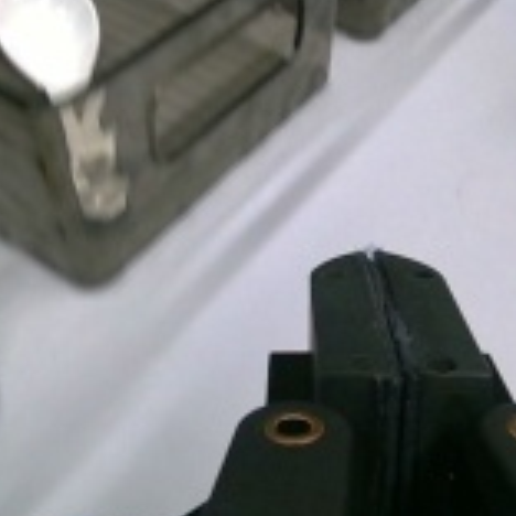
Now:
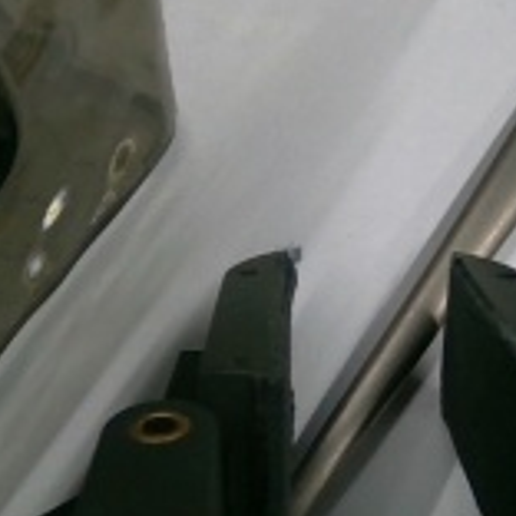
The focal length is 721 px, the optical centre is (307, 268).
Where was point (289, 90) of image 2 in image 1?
[73, 382]
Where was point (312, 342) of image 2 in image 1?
out of view
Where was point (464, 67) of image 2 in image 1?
[191, 373]
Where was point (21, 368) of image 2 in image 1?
out of view
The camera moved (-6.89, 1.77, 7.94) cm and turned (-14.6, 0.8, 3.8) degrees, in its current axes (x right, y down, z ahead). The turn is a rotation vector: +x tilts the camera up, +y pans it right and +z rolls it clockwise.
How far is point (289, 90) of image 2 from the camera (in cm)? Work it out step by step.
Match in image 1: (73, 382)
Lens distortion: small
With the camera's turn undone = (73, 382) rotated by (14.6, -0.8, -3.8) degrees = (66, 213)
Shift in x = 66 - 289 = -223 px
Pixels from centre = 66 - 307 = -241 px
Depth = (focal length * move right - pixels from centre * move ahead) / shift = (721 * (-6.89) - (-241) * 7.94) / (-223) = (-4967.69 - (-1913.54)) / (-223) = -3054.15 / (-223) = 13.7 cm
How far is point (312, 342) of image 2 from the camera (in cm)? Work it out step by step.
Match in image 1: out of view, so can't triangulate
Depth by eye: about 11.6 cm
